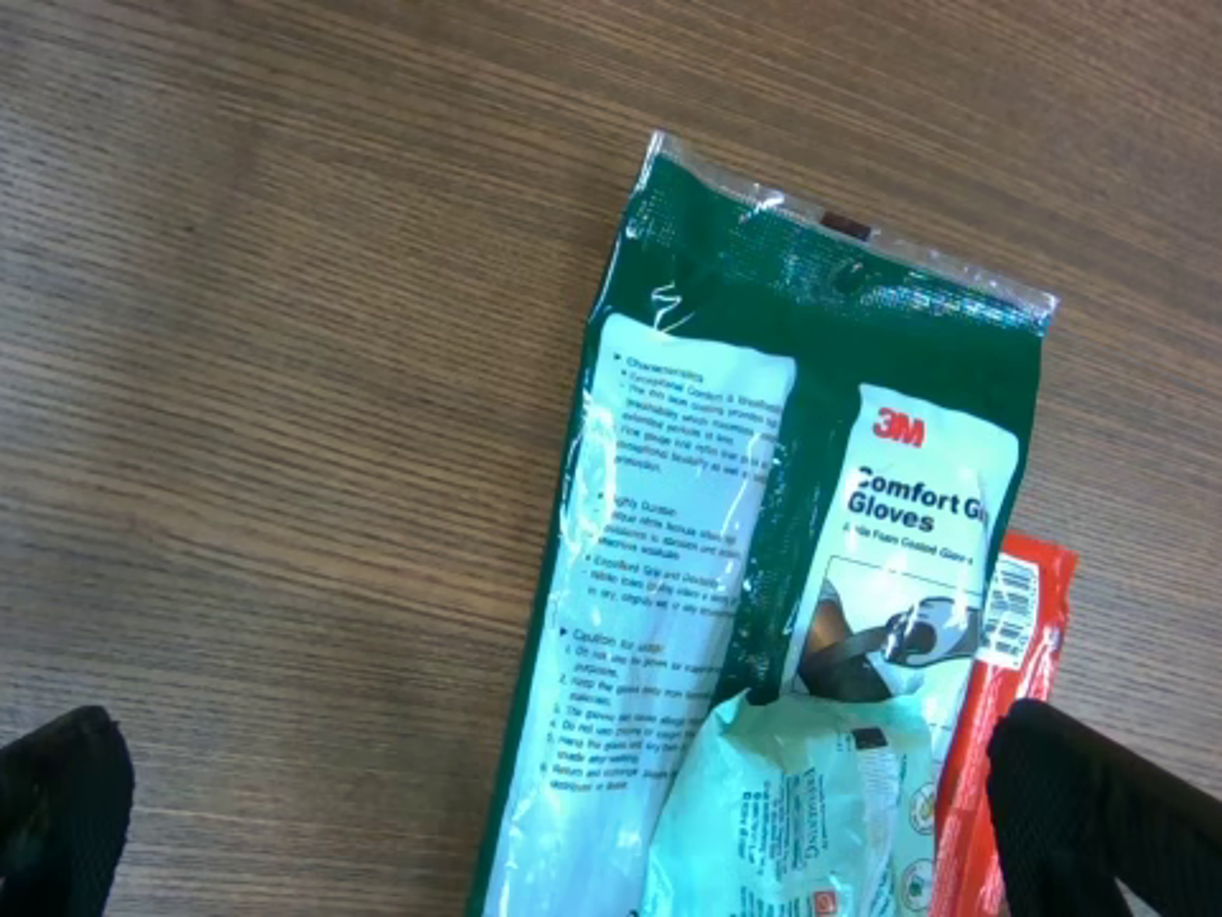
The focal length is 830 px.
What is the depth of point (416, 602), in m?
0.202
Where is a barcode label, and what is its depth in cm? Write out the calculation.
Location: (1014, 582)
Endpoints: (1002, 666), (1020, 561)
Apparent span = √((1020 − 1002)² + (666 − 561)²) = 107 px
True span ≈ 3.1 cm
Distance = focal length × true span / apparent span = 830 × 3.1 / 107 = 24.0 cm
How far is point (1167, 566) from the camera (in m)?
0.265
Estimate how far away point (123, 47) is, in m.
0.182
